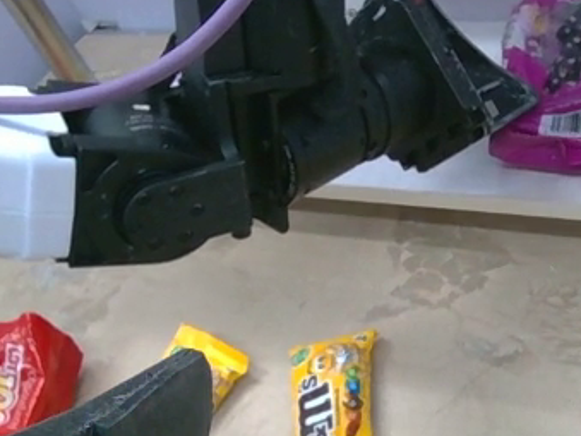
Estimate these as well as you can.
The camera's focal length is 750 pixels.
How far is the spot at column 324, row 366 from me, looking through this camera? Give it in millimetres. 485 millimetres.
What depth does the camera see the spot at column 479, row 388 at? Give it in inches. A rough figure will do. Around 18 inches.
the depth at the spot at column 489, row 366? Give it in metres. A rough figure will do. Around 0.47 metres.
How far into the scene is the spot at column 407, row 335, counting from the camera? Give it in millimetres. Estimated at 507 millimetres.
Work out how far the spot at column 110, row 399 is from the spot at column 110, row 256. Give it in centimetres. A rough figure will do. Roughly 22 centimetres in a straight line.
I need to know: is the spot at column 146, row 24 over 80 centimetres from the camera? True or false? True
